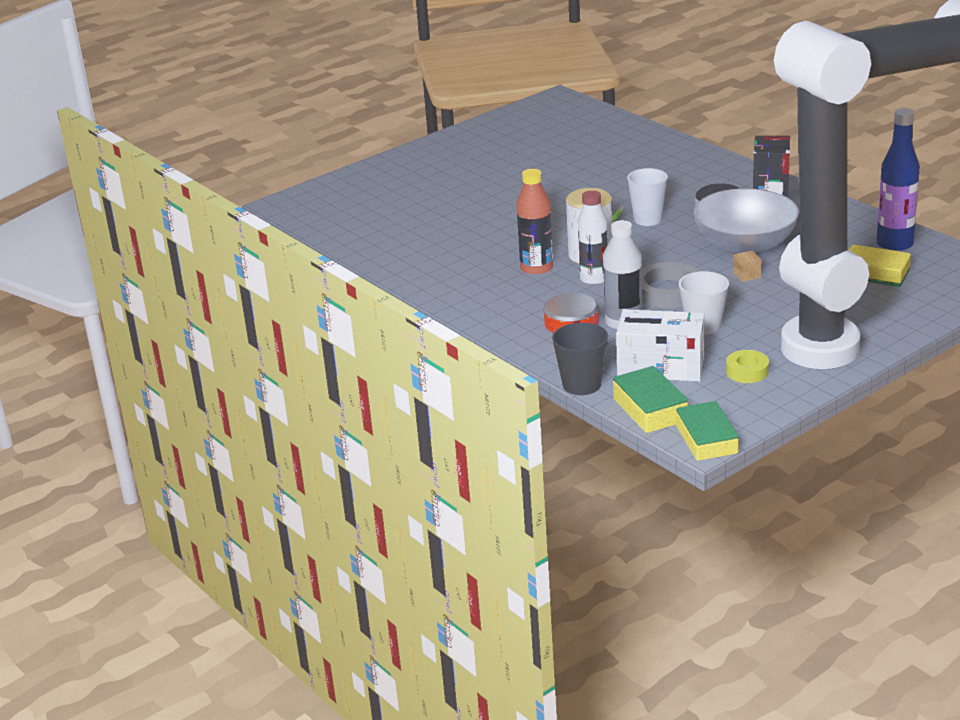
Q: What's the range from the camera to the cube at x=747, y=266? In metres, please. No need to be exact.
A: The camera is 2.6m from the cube at x=747, y=266.
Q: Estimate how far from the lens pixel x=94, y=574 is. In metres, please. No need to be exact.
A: 3.1m from the camera.
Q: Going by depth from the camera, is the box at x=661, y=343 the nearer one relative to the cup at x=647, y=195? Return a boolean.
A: True
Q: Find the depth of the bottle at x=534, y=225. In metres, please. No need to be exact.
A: That's 2.7m.
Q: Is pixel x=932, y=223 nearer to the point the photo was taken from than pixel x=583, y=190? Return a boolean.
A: False
